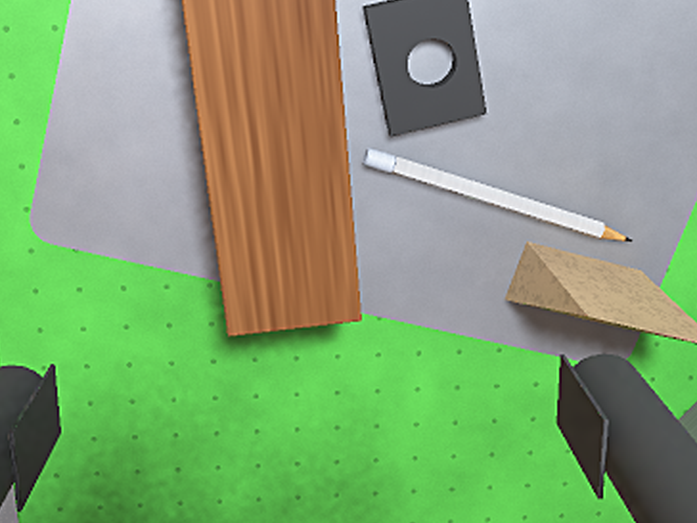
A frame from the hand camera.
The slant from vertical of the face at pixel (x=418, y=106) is 90°.
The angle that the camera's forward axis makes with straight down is 24°.
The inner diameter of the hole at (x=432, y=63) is 2.4 cm.
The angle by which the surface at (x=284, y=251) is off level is 0°.
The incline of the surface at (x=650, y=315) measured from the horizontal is 90°.
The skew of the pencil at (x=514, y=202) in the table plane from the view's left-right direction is 20°.
